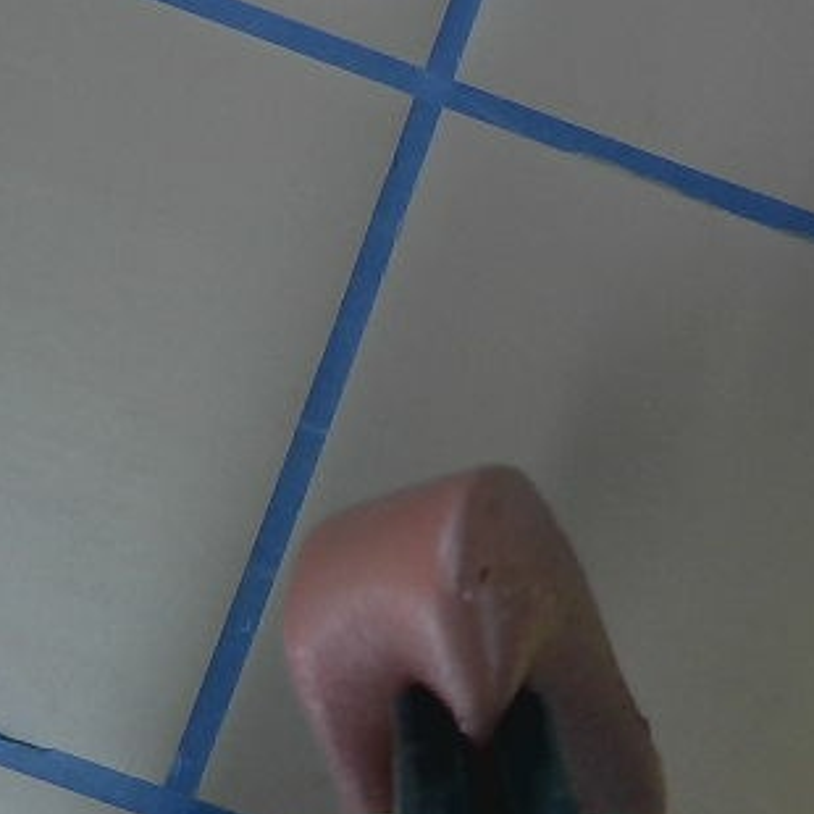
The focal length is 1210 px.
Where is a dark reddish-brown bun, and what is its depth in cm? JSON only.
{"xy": [458, 594], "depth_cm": 14.6}
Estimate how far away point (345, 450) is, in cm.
38.2
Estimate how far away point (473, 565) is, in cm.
14.9
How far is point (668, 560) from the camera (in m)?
0.384
